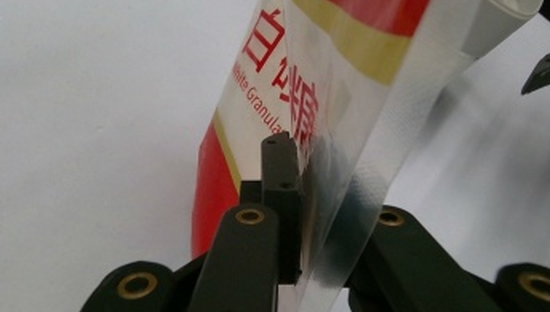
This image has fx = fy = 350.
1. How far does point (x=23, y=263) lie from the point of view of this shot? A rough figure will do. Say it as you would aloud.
Sixteen centimetres.
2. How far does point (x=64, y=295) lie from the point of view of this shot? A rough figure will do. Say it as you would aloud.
Sixteen centimetres.
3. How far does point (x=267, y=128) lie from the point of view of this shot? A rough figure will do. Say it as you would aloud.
Thirteen centimetres.
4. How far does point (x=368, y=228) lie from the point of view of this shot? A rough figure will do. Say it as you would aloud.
Seven centimetres.
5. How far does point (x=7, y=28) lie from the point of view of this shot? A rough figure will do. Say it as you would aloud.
Twenty centimetres.
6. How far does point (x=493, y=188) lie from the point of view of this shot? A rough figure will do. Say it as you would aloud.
Twenty-nine centimetres.
